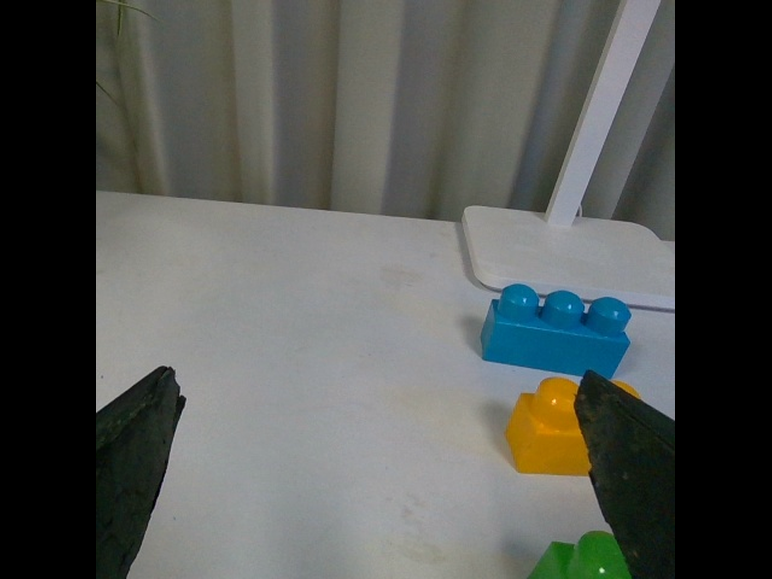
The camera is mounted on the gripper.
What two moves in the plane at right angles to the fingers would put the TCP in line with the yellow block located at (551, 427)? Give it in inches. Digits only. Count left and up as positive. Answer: [-5, -5]
